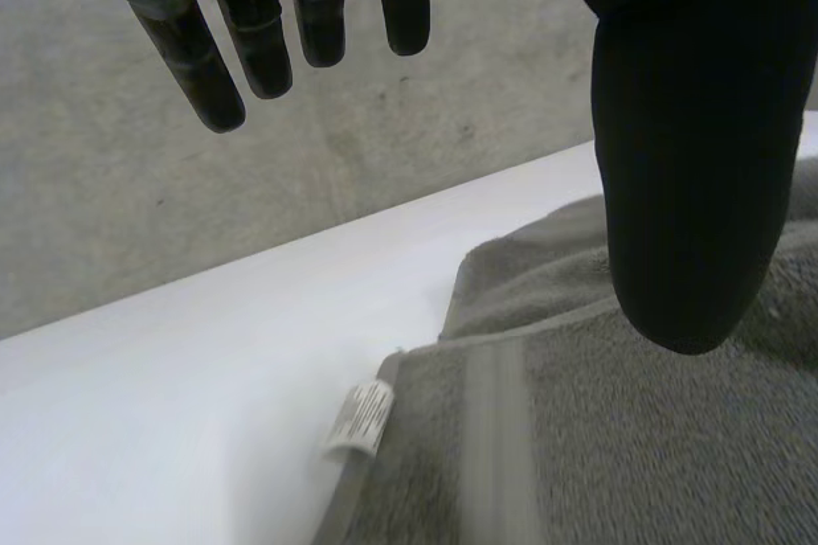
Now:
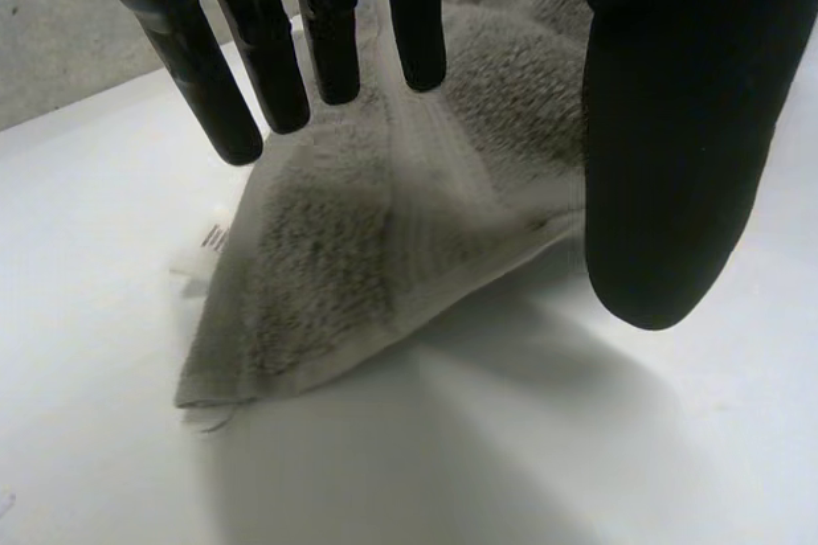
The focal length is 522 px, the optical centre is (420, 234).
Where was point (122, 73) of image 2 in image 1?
[233, 252]
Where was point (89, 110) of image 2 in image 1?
[197, 290]
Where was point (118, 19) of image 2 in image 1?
[238, 209]
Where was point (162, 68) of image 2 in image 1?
[266, 251]
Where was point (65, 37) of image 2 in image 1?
[193, 223]
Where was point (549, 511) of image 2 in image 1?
out of view
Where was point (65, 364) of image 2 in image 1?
out of view
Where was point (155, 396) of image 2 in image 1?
out of view
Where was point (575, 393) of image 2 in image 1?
out of view
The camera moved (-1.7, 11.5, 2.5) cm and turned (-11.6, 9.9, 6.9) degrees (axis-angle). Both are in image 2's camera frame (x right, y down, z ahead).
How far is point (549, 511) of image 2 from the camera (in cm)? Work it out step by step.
Match in image 1: out of view, so can't triangulate
Estimated depth ≈ 18.8 cm
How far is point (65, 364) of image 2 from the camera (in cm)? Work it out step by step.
Match in image 1: out of view, so can't triangulate
Estimated depth ≈ 28.0 cm
